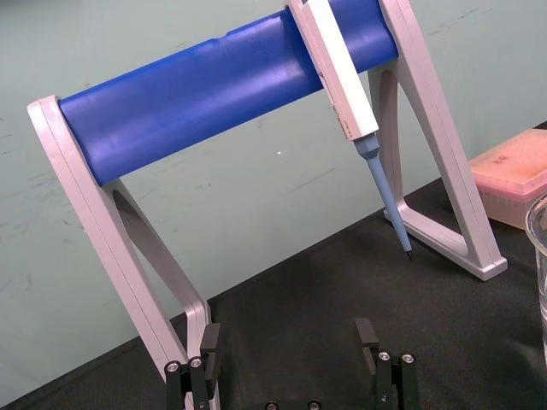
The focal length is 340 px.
Depth to pixel <444, 248>, please. Answer in a sentence.
The camera is 0.314 m from pixel <444, 248>.
Depth to pixel <306, 14>, please. Answer in a sentence.
The camera is 0.241 m from pixel <306, 14>.
Depth to pixel <89, 64>, please. Answer in a sentence.
The camera is 0.564 m from pixel <89, 64>.
Depth to pixel <239, 108>, please. Answer in a sentence.
The camera is 0.268 m from pixel <239, 108>.
